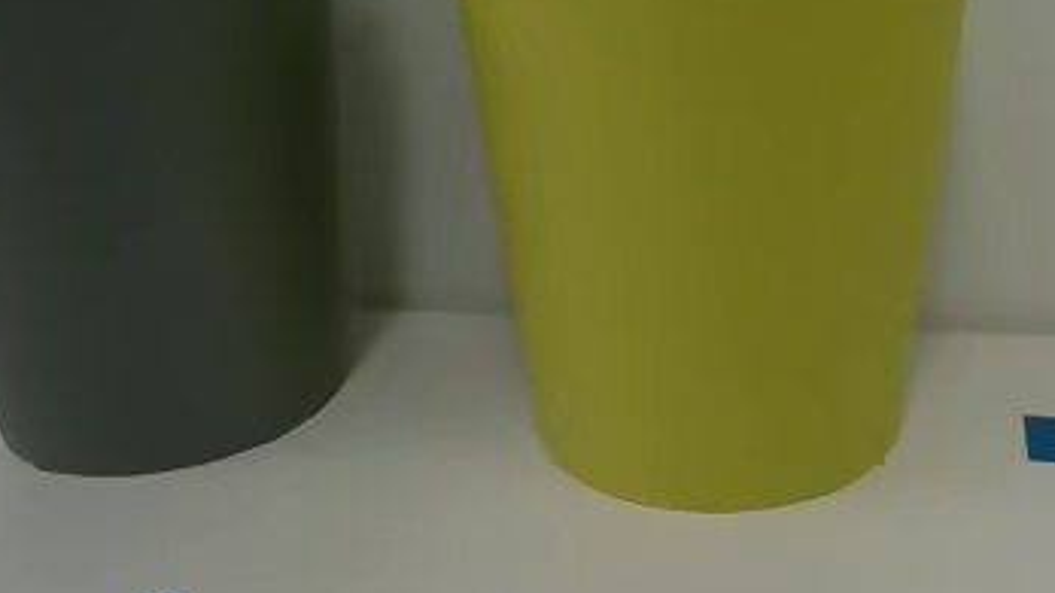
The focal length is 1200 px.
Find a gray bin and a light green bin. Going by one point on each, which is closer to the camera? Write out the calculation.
Gray bin: pixel (129, 162), depth ≈ 44.9 cm
Light green bin: pixel (719, 183), depth ≈ 40.4 cm
Compare the depths: 40.4 < 44.9
Closer: light green bin
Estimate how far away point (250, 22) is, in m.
0.455
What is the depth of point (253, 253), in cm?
49.3
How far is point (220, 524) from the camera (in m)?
0.468
